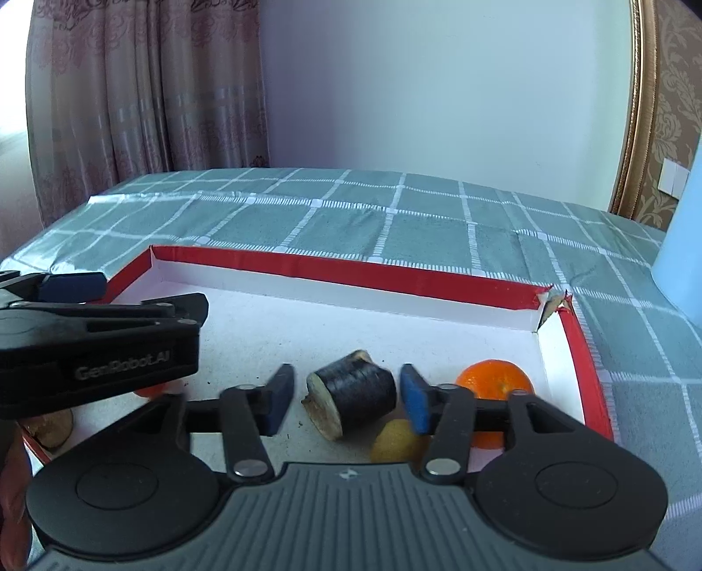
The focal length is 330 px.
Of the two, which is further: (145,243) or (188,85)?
(188,85)

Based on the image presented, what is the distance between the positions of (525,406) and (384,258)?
0.225 meters

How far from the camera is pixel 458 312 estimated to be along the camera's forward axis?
0.697ft

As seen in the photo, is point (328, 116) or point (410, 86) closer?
point (410, 86)

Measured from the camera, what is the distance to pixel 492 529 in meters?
0.039

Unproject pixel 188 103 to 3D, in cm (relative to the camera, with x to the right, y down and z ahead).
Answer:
(-49.3, -58.5, 79.8)

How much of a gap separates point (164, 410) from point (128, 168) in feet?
3.085

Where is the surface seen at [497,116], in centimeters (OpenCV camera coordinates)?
(43.5, -51.6, 78.3)

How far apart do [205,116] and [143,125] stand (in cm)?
30.4

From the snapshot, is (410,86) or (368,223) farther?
(410,86)

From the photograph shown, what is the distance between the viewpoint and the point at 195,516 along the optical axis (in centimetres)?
4.1

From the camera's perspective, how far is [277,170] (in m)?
0.532

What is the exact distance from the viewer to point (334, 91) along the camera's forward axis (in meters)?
0.971

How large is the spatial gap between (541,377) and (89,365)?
0.736ft

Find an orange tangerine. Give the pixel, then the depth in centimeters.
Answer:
[494, 379], 13.8 centimeters

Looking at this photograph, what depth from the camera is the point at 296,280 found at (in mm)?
230

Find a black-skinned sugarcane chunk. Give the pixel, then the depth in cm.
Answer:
[356, 391], 12.4 cm

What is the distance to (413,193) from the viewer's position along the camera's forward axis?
428 millimetres

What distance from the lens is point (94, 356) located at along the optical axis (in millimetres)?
76
